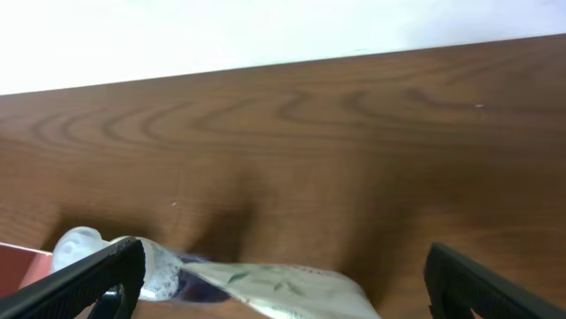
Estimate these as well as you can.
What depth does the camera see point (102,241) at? It's 0.20m away.
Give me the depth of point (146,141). It's 0.46m away.
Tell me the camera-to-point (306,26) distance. I'd say 0.36m.
